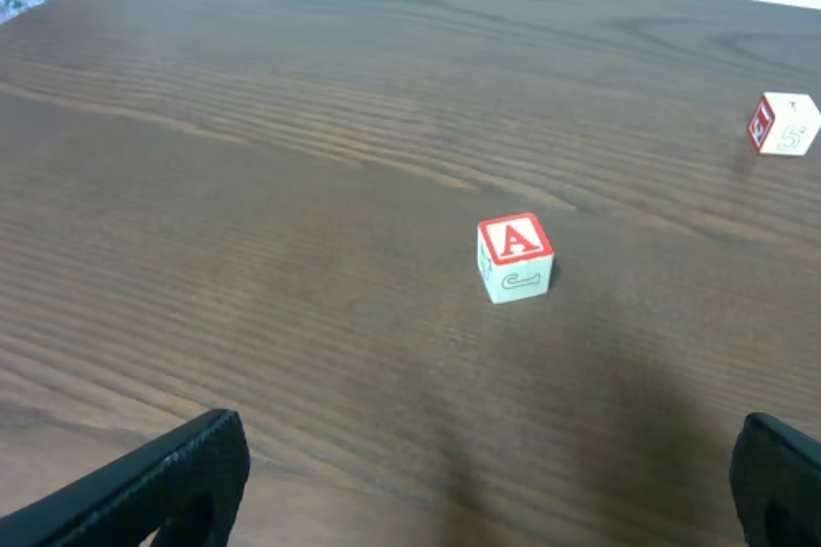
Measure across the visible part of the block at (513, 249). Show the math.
Physical size ≈ 4.1 cm
Endpoints: (507, 217), (523, 298)
Size in the image = √((523 − 507)² + (298 − 217)²) = 83 px
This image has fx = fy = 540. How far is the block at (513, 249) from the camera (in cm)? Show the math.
Distance from the camera = focal length × physical size / size in the image = 540 × 4.1 / 83 = 26.7 cm
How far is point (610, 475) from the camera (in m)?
0.213
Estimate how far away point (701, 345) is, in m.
0.254
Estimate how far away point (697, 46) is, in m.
0.451
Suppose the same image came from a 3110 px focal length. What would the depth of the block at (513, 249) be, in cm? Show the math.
Distance from the camera = focal length × physical size / size in the image = 3110 × 4.1 / 83 = 153.6 cm
